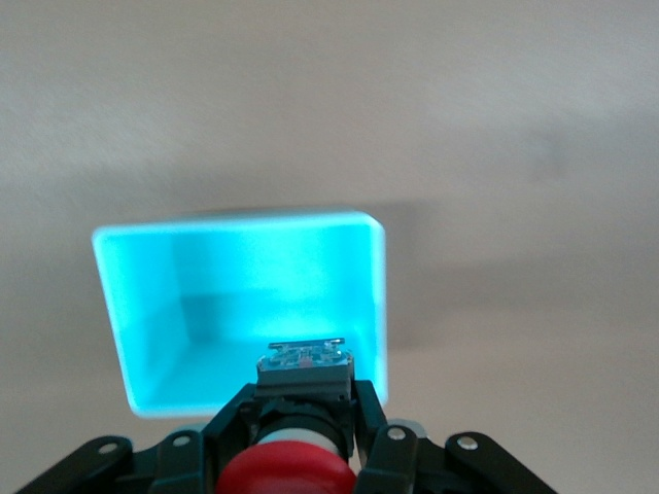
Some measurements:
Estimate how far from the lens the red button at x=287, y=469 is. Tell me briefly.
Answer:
Depth: 102 millimetres.
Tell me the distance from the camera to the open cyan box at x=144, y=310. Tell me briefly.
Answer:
About 239 millimetres.
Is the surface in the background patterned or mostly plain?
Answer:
Mostly plain, with soft shadows
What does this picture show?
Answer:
A black gripper with a round red part is in front of an open, bright cyan container on a plain greyish-beige surface.
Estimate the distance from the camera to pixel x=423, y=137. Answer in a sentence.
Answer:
That's 254 millimetres.
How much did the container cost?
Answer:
Can't tell from the photo
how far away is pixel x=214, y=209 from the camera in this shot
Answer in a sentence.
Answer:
It's roughly 266 millimetres from the lens.
